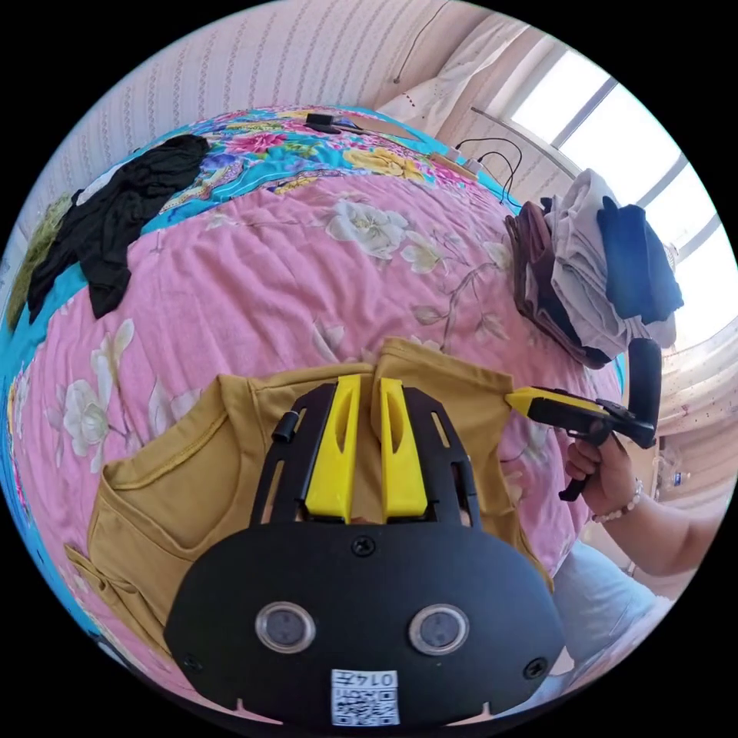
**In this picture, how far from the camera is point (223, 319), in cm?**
It's roughly 18.4 cm from the lens.

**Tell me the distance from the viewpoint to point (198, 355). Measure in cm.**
16.9 cm.

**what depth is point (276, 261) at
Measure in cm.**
Its depth is about 21.2 cm.

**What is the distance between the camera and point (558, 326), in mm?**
The camera is 337 mm from point (558, 326).

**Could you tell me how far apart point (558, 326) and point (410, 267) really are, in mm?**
337 mm or so.

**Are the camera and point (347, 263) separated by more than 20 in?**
No

